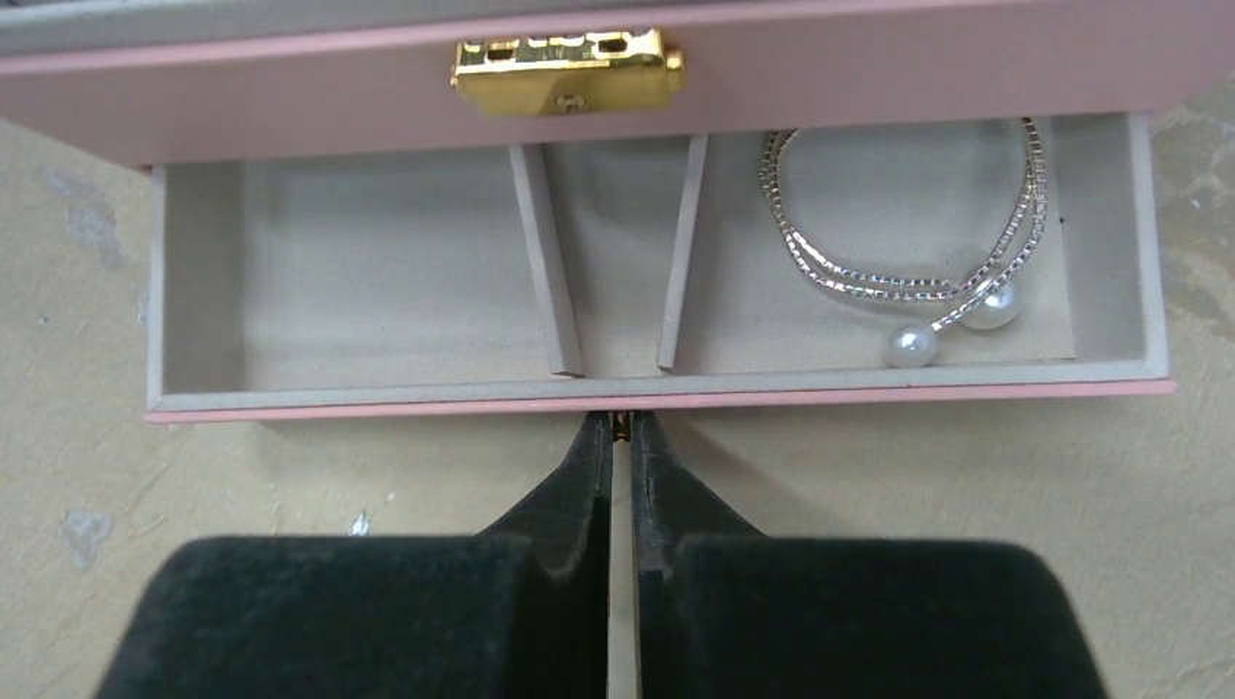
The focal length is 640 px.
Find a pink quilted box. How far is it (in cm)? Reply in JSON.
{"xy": [430, 255], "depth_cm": 16.6}
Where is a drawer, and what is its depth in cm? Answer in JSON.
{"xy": [559, 275], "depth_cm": 14.9}
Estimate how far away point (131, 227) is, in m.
0.187
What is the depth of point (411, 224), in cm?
16.7
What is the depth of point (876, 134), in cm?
15.5
